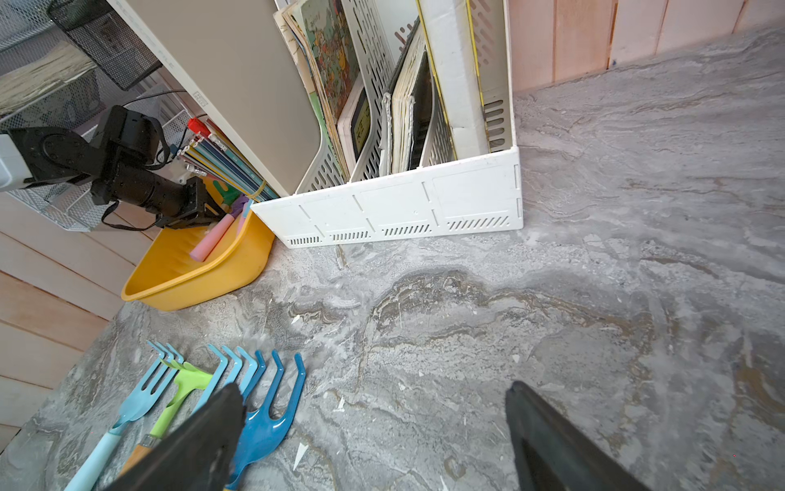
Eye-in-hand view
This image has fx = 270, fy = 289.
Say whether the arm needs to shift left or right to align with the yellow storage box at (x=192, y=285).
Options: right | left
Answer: left
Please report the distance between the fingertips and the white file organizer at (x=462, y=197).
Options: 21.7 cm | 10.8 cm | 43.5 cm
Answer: 21.7 cm
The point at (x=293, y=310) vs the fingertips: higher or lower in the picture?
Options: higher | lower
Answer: higher
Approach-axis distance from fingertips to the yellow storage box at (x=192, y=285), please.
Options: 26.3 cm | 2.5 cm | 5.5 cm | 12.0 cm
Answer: 26.3 cm
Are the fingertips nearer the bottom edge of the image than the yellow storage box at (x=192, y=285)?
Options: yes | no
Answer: yes
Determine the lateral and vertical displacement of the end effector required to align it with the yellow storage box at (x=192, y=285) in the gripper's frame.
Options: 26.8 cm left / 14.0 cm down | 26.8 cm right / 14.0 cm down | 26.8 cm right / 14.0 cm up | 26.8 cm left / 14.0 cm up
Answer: 26.8 cm left / 14.0 cm down
